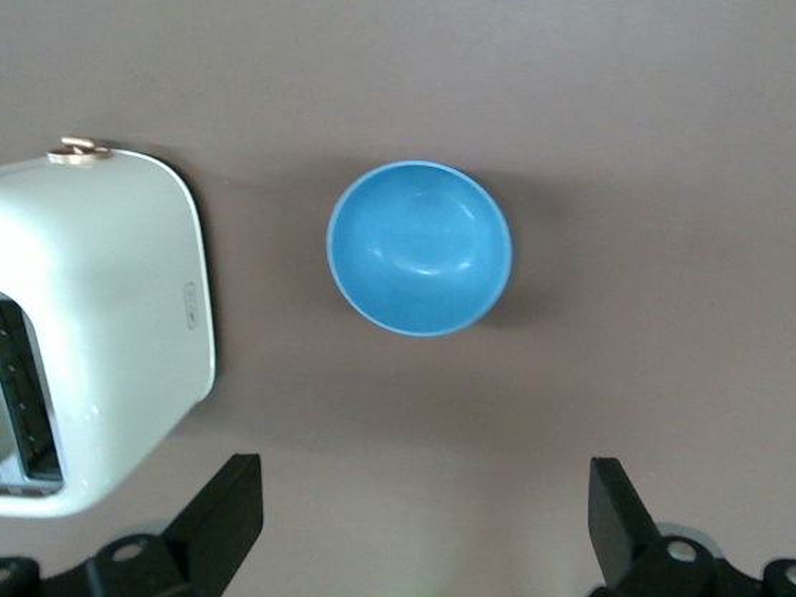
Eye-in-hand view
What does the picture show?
A blue bowl and part of a shiny white appliance with a slot sit on a plain greyish surface, with two black gripper fingers at the bottom edge.
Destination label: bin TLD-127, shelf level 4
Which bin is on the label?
The label says bin TLD-127.
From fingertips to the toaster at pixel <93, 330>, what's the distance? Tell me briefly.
27 cm in a straight line.
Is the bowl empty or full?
The bowl is empty.
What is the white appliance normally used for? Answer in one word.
Toasting
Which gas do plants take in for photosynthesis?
Carbon dioxide
